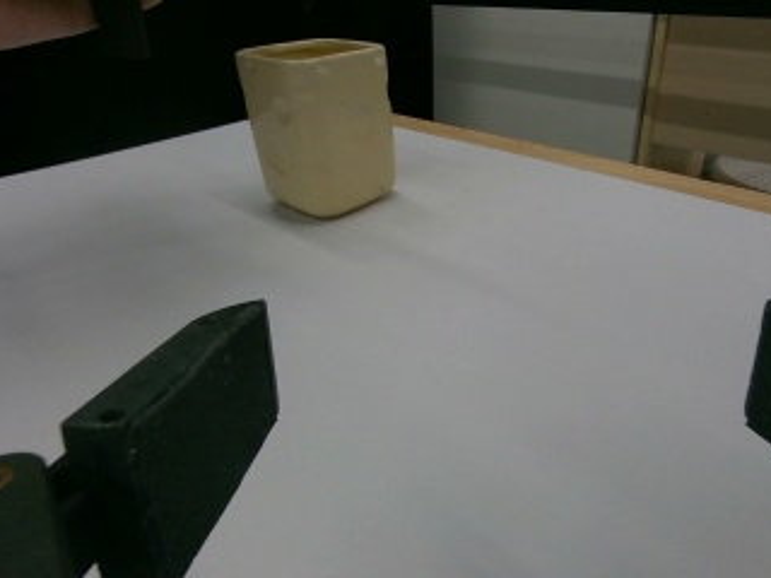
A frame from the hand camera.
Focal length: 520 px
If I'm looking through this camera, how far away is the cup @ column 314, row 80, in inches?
12.9 in

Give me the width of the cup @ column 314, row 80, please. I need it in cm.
10.0 cm

